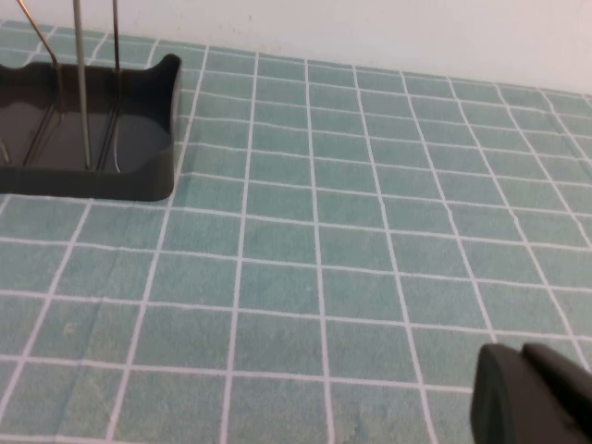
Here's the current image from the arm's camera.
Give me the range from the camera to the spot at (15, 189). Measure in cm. 35.2 centimeters
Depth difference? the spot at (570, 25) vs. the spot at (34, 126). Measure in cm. 13.0 centimeters
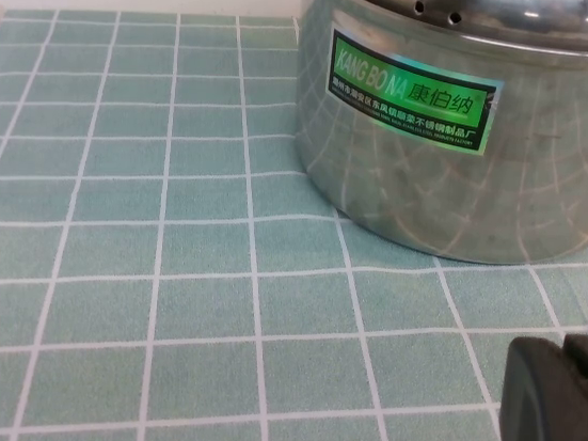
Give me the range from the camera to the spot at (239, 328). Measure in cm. 31.1 centimeters
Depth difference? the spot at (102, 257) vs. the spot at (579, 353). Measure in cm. 24.0 centimeters
